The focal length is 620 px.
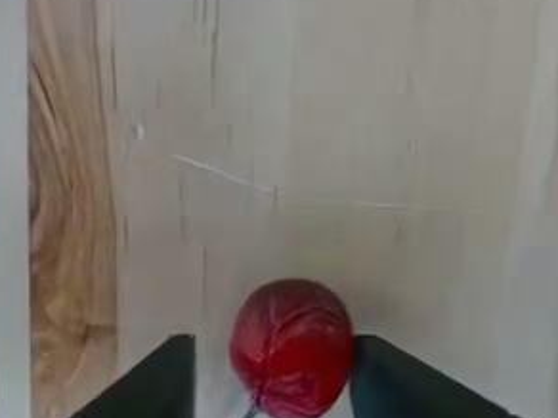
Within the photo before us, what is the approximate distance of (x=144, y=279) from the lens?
11.0 centimetres

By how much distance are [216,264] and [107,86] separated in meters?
0.036

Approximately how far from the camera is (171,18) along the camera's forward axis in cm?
10.4

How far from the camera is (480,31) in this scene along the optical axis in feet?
0.381

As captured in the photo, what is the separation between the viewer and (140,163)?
106 millimetres

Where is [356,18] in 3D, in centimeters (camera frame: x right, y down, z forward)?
(1.3, -3.3, 11.1)

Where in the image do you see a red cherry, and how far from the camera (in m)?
(293, 348), 0.100 m

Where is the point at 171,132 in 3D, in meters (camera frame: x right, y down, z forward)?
(-0.019, -0.013, 0.106)

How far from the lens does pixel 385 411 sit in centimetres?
8.8

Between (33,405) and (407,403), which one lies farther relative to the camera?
(33,405)

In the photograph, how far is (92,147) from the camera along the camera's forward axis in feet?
0.343

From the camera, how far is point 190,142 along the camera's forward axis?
10.7 centimetres

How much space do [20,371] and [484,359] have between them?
0.090 metres

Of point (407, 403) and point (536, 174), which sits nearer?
point (407, 403)

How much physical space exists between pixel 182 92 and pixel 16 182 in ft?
0.105

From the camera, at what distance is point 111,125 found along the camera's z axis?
105mm
